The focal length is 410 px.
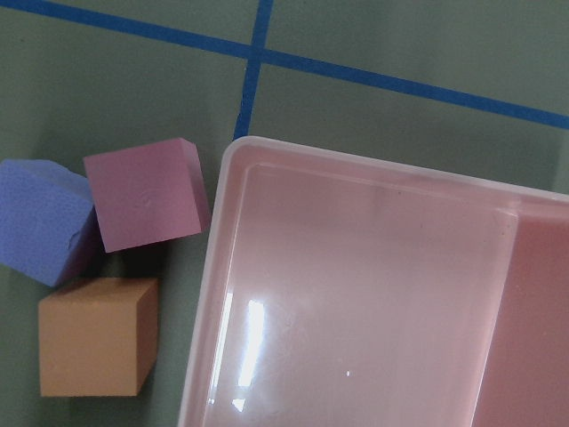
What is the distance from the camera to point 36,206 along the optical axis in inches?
9.78

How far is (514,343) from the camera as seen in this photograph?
12.55 inches

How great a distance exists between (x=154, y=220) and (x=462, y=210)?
0.764 ft

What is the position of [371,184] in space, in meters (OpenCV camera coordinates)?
(0.067, -0.021, 0.318)

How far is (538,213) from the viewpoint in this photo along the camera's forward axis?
310mm

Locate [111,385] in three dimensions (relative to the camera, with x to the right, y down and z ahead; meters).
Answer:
(-0.111, 0.111, 0.262)

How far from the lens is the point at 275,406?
13.03 inches

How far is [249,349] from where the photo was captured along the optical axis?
0.33 metres

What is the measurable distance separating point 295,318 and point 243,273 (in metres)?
0.06

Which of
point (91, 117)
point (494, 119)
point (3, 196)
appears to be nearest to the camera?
point (3, 196)

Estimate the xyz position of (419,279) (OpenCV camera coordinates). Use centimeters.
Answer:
(10.8, 5.4, 32.8)

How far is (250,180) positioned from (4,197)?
0.16 meters

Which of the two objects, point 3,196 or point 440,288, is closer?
point 3,196

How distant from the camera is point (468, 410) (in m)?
0.34

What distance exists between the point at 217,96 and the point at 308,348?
8.18 inches

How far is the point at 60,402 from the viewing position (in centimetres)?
32.0

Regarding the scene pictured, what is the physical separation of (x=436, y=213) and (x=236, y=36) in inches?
8.03

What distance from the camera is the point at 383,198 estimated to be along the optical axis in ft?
1.05

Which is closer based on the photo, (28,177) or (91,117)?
(28,177)

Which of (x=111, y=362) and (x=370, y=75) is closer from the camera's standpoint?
(x=111, y=362)

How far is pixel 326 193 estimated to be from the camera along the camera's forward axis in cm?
31.6

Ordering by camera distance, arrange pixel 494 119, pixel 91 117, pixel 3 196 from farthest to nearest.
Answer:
1. pixel 494 119
2. pixel 91 117
3. pixel 3 196

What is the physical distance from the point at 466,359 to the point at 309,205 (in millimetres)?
184
